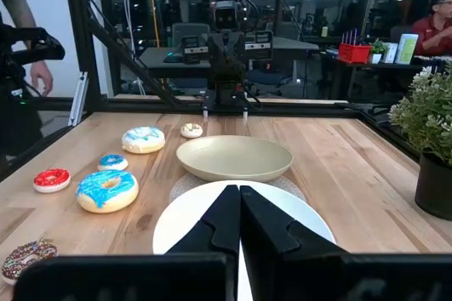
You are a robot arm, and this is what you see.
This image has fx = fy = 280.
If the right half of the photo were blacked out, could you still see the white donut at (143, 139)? Yes
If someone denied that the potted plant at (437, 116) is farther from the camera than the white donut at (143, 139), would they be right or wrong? Right
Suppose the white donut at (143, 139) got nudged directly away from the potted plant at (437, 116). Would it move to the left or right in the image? Left
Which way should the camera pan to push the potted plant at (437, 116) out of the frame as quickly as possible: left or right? Left
